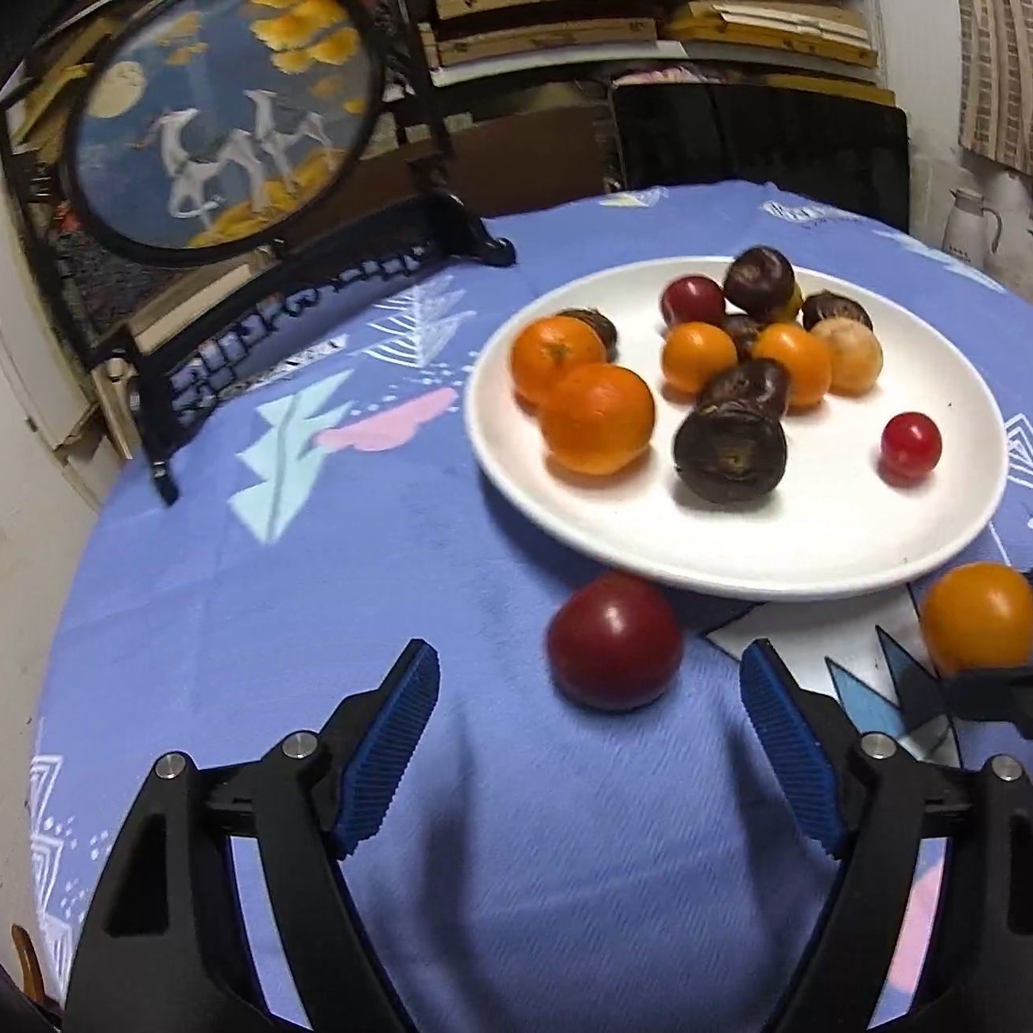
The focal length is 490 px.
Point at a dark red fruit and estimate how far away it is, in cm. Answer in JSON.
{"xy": [615, 644], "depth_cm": 12.7}
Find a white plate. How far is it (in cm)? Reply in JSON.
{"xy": [835, 528], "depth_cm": 17.0}
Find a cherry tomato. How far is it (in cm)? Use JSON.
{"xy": [911, 435], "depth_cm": 16.4}
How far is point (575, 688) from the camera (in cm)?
13.2
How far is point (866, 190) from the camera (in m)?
1.03
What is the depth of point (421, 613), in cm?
17.8
